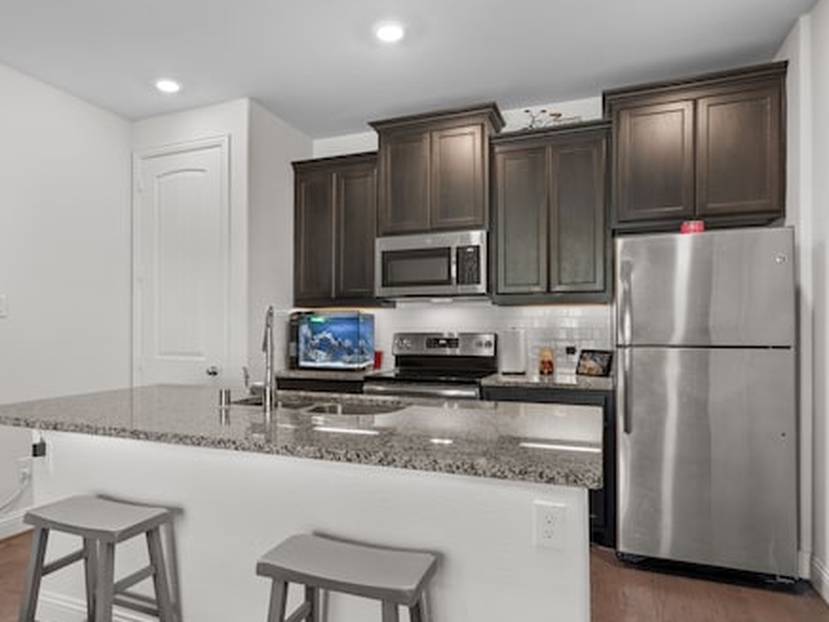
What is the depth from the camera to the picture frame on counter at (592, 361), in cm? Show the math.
Edges: (576, 363), (612, 363)
True size parallel to the image plane ≈ 21.5 cm
Apparent size = 612 - 576 = 36 px
Focal length ≈ 580 px
Distance = focal length × true size / apparent size = 580 × 21.5 / 36 = 346.4 cm
